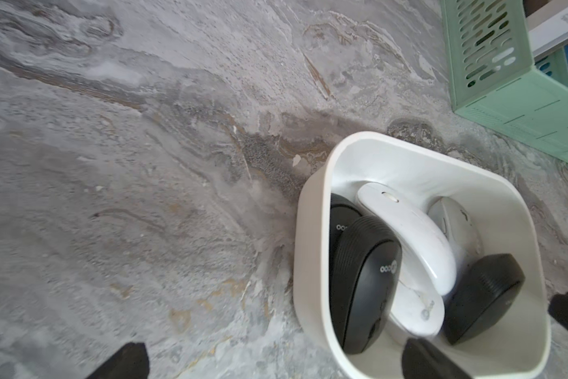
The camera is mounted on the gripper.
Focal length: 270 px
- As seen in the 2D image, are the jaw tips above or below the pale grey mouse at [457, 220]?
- Below
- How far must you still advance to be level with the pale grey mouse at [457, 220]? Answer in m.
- Approx. 0.166 m
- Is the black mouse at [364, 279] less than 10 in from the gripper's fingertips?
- Yes
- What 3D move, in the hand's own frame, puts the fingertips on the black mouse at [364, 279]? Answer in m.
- Right: 0.059 m, then down: 0.039 m, then forward: 0.074 m
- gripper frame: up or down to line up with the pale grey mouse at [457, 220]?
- Down
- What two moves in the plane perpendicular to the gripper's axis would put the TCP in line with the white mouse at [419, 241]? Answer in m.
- Right: 0.115 m, then down: 0.041 m
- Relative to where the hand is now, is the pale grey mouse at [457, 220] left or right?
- Right
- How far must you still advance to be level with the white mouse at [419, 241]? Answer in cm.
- Approx. 11.5 cm
